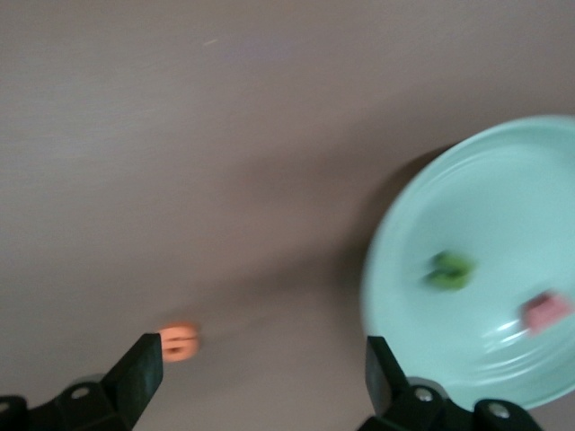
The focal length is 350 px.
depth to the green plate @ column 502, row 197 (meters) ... 0.221
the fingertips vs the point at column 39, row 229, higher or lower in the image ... lower
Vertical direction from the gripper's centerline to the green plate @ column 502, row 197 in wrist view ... up
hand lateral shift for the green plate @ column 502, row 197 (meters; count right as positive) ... 0.148
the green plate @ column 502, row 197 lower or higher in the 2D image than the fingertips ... higher
